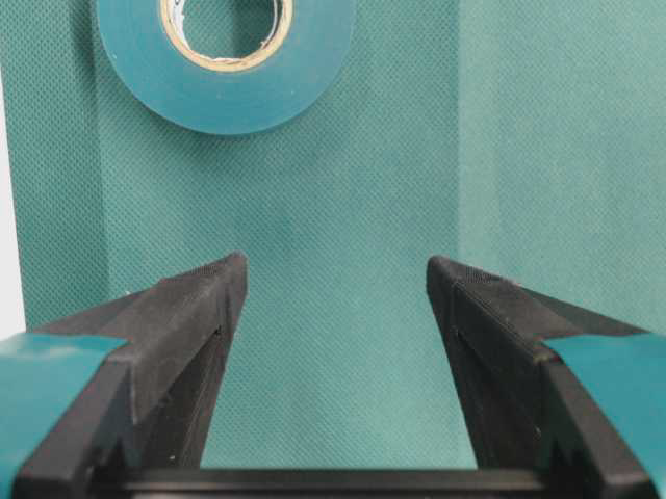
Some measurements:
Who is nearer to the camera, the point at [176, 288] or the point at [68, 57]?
The point at [176, 288].

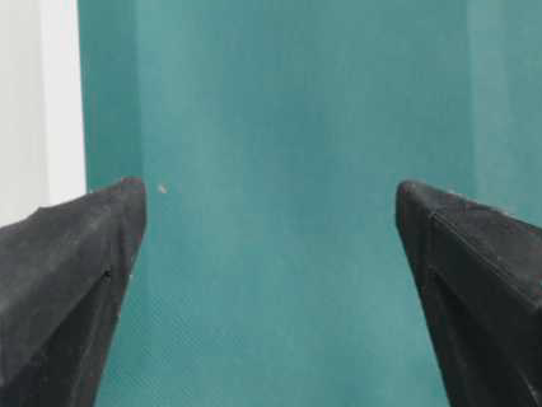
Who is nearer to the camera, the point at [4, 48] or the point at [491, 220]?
The point at [491, 220].

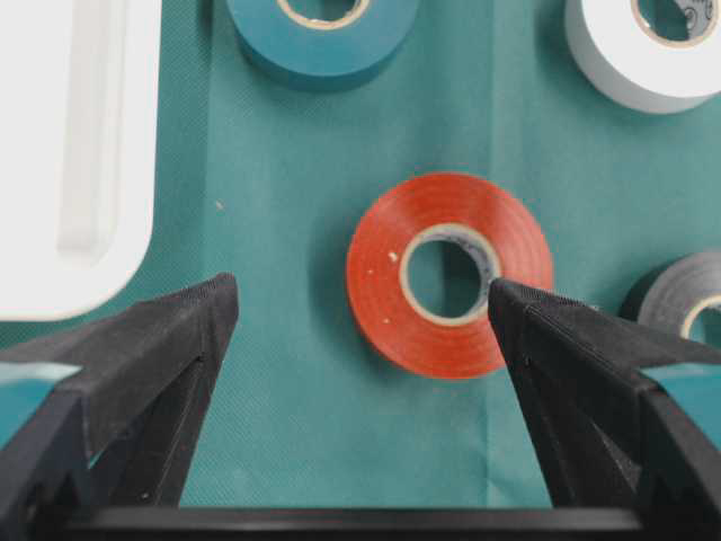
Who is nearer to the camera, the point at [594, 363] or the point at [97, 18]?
The point at [594, 363].

